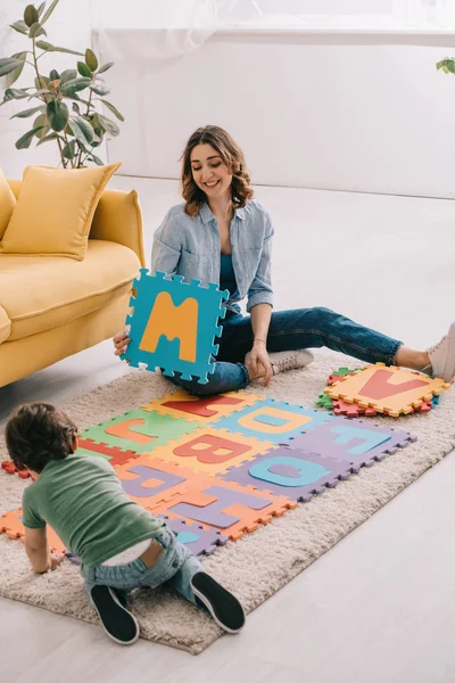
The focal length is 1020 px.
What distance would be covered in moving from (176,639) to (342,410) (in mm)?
1215

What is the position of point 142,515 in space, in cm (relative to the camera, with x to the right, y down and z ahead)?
(-17, 34, 200)

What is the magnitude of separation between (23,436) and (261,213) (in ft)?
5.02

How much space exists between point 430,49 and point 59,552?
15.4 feet

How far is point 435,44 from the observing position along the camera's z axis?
5980 millimetres

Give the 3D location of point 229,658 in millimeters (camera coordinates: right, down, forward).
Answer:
(3, 577, 1865)

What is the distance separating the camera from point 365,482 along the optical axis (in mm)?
2559

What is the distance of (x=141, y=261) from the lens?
11.6 feet

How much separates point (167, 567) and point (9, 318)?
1.15 m

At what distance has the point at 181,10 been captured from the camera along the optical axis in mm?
6676

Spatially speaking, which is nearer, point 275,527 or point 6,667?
point 6,667

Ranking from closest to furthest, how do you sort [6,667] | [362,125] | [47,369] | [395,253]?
[6,667] < [47,369] < [395,253] < [362,125]

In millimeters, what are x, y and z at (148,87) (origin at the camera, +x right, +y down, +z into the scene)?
(-543, -1745, 7031)

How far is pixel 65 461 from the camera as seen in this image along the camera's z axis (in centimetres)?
203

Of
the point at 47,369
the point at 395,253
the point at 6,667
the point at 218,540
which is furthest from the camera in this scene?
the point at 395,253

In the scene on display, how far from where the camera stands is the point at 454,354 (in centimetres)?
315

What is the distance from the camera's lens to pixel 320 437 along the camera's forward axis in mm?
2818

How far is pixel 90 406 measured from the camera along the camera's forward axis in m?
3.08

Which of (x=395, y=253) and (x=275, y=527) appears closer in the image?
(x=275, y=527)

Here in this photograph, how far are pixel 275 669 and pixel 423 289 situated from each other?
267 centimetres

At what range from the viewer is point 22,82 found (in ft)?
19.1

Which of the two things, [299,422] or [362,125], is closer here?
[299,422]

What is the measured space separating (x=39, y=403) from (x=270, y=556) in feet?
1.98
